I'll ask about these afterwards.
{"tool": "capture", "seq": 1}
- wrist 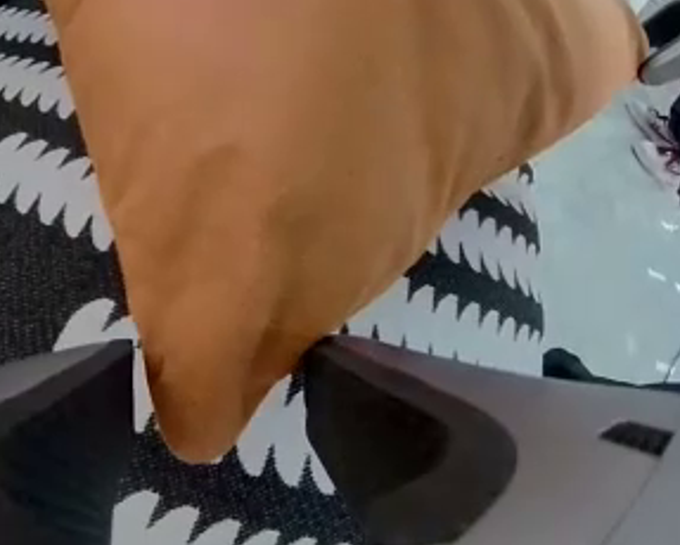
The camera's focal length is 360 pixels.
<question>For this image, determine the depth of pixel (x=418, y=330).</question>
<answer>In camera coordinates, pixel (x=418, y=330) has a depth of 199 mm.</answer>
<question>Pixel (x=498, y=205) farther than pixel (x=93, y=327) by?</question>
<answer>From the viewpoint, pixel (x=498, y=205) is farther than pixel (x=93, y=327) by approximately 136 mm.</answer>
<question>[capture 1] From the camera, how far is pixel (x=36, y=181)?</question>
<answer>Measured from the camera, pixel (x=36, y=181) is 139 mm away.</answer>
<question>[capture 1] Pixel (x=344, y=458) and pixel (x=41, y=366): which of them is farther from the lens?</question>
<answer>Of pixel (x=344, y=458) and pixel (x=41, y=366), the more remote from the camera is pixel (x=344, y=458).</answer>
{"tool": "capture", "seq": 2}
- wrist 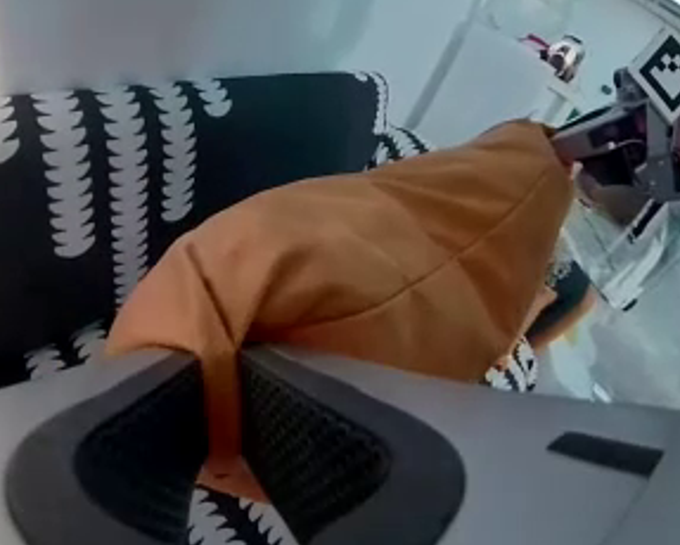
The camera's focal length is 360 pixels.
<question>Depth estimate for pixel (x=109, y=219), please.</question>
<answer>Measured from the camera, pixel (x=109, y=219) is 347 mm away.</answer>
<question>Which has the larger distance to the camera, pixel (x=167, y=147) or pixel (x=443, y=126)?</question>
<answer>Comparing pixel (x=443, y=126) and pixel (x=167, y=147), the more distant object is pixel (x=443, y=126).</answer>
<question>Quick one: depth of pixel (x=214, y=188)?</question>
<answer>The distance from the camera to pixel (x=214, y=188) is 463 mm.</answer>
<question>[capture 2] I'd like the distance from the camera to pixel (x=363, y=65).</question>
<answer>The camera is separated from pixel (x=363, y=65) by 721 mm.</answer>
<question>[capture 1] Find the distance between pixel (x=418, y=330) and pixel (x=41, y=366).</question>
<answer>The actual distance between pixel (x=418, y=330) and pixel (x=41, y=366) is close to 171 mm.</answer>
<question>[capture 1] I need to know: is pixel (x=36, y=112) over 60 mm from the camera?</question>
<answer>yes</answer>
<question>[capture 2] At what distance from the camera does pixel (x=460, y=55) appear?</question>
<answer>Relative to the camera, pixel (x=460, y=55) sits at a depth of 1095 mm.</answer>
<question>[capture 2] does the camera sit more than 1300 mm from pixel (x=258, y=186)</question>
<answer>no</answer>
